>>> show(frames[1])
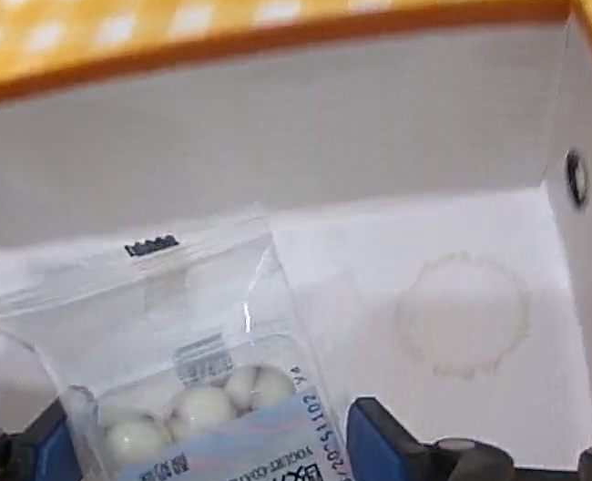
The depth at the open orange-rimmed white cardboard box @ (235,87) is 0.250m.
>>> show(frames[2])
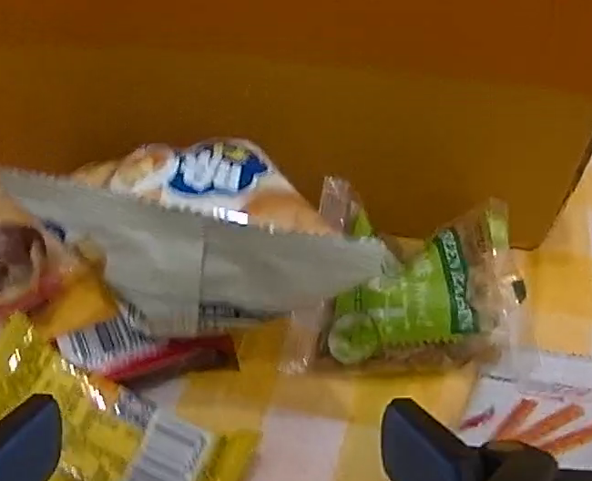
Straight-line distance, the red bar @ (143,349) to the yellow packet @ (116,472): 0.049m.
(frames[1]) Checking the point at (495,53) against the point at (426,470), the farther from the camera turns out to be the point at (495,53).
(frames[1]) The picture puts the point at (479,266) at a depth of 0.298m.
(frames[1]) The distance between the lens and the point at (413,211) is 0.315m.
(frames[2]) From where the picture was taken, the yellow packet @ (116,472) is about 0.189m away.
